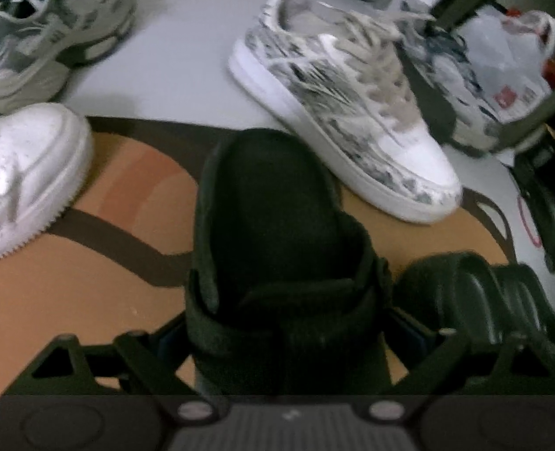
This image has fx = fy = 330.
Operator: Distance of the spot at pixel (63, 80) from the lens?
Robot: About 23.7 cm from the camera.
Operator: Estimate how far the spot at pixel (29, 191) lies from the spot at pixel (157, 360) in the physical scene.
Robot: I'd say 15.6 cm.
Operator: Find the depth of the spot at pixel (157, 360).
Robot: 8.2 cm from the camera.
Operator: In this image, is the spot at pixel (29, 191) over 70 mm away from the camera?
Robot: yes
